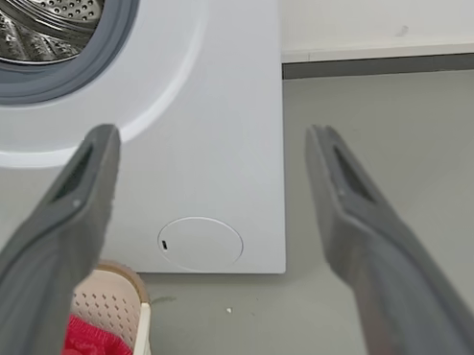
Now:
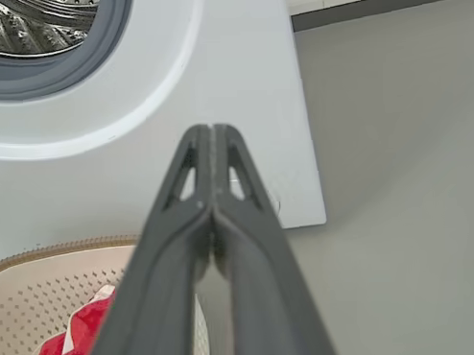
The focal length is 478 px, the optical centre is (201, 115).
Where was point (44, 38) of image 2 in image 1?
[31, 46]
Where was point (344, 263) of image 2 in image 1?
[298, 315]
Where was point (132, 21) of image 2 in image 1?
[129, 45]
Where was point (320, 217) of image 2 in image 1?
[280, 266]
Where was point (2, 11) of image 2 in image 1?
out of view
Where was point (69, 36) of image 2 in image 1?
[57, 48]
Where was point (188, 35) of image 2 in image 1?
[182, 67]
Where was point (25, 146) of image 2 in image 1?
out of view
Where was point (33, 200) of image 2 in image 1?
out of view
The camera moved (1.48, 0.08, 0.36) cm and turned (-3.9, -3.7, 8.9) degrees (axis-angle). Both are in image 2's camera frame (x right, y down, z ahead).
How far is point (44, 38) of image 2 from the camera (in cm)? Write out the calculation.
Match in image 1: (31, 46)
Lens distortion: small
With the camera's turn undone = (31, 46) rotated by (3.9, 3.7, -8.9) degrees = (52, 39)
Parallax in x = 52 − 44 = 8 px, too small to triangulate
Depth ≈ 80.6 cm
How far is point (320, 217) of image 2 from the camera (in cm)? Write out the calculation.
Match in image 1: (280, 266)
Lens distortion: small
With the camera's turn undone = (280, 266) rotated by (3.9, 3.7, -8.9) degrees = (330, 217)
Parallax in x = 330 − 320 = 10 px
Pixels from centre = 330 − 201 = 129 px
Depth = (focal length × move right − pixels from centre × move ahead) / parallax = (478 × 1.48 − 129 × 0.36) / 10 = (707.44 − 46.44) / 10 = 661 / 10 = 66.1 cm
